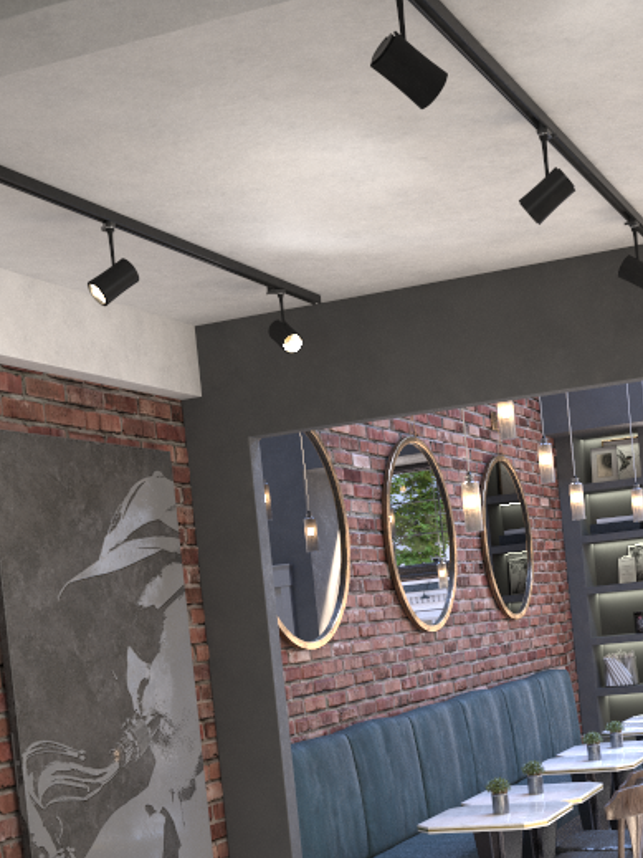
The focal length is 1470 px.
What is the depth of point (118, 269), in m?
4.402
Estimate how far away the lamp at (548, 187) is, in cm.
397.6
